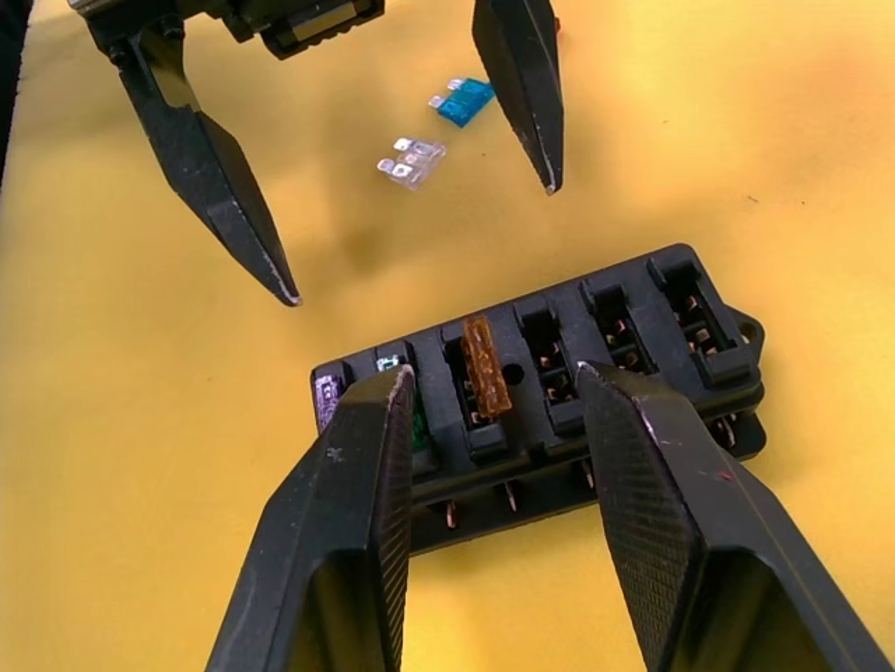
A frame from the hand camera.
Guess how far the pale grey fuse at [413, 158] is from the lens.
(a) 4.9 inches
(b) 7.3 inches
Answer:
(b) 7.3 inches
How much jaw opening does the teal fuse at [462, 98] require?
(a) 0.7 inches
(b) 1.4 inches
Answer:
(a) 0.7 inches
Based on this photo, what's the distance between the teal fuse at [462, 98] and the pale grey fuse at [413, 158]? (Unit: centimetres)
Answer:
2.7 centimetres.
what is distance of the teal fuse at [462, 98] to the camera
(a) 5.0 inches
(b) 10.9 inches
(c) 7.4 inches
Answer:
(c) 7.4 inches
